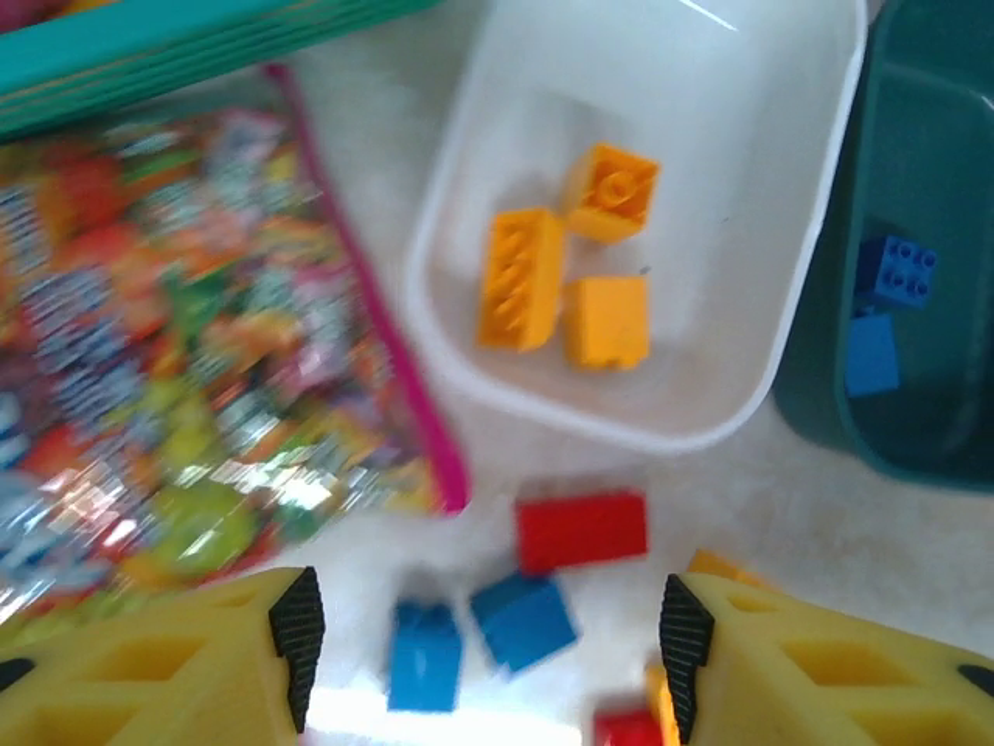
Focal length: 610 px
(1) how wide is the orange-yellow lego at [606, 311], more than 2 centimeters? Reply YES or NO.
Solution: YES
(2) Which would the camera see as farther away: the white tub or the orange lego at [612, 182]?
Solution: the white tub
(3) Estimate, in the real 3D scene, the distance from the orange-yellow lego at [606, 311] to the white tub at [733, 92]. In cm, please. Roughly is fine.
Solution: 15 centimeters
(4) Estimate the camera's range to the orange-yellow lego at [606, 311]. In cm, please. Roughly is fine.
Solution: 28 centimeters
